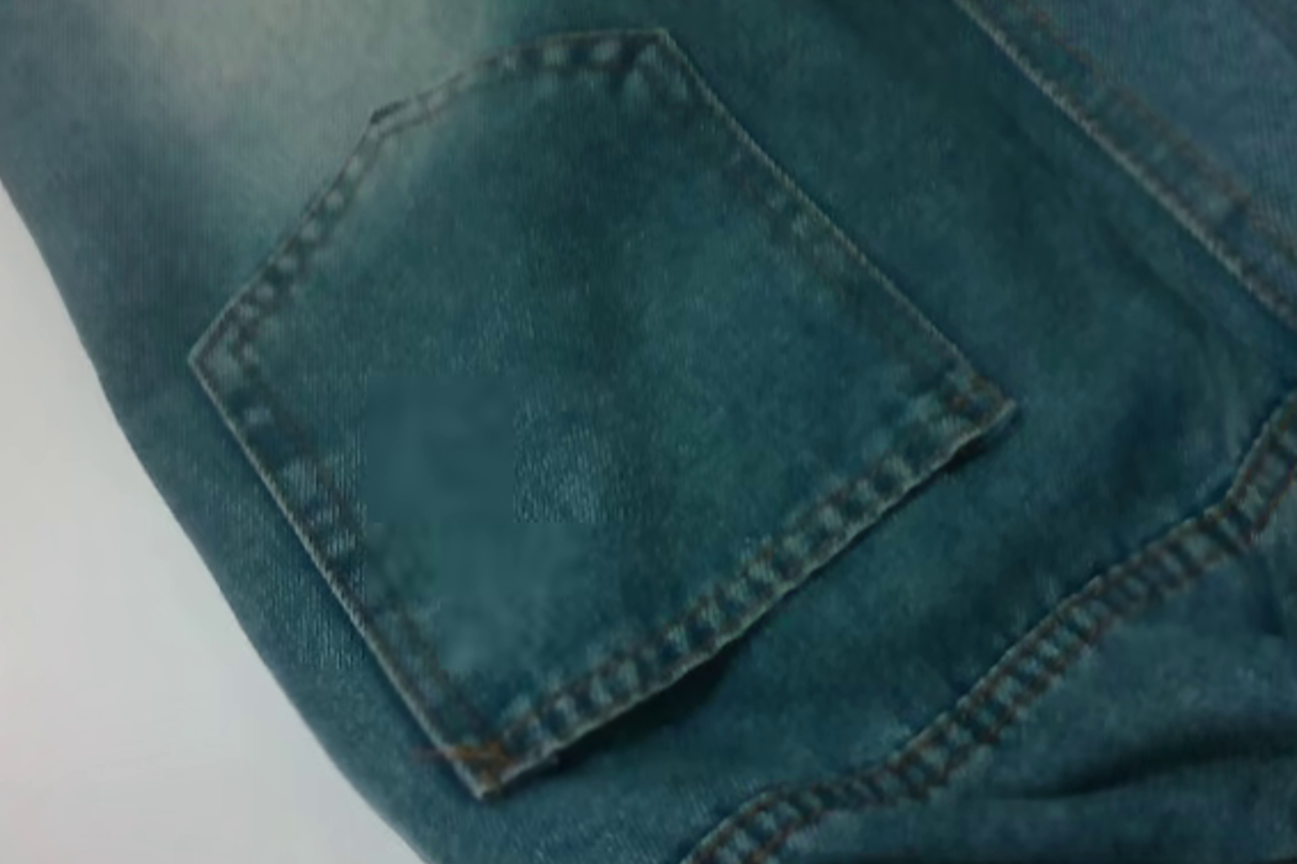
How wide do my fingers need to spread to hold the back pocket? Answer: I'd put it at 115mm.
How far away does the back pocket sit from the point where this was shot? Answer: It's about 258mm away.
